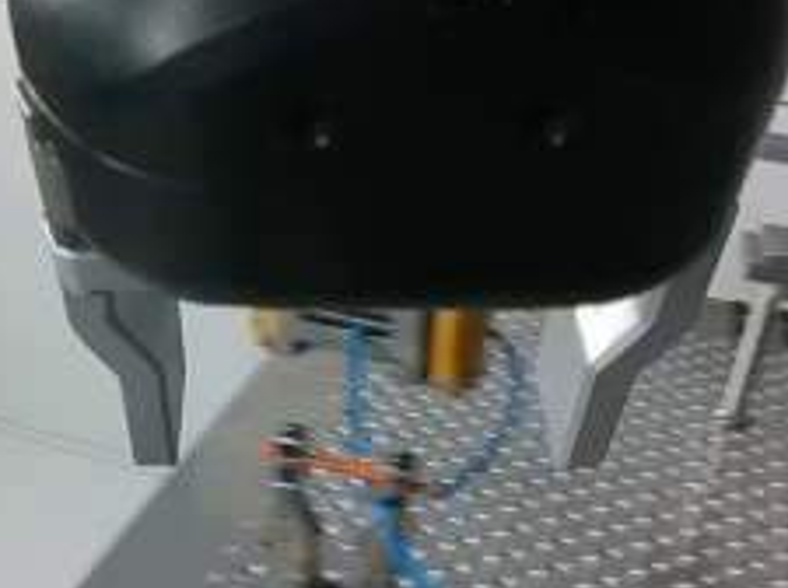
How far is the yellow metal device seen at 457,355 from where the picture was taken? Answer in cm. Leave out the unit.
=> 28.0
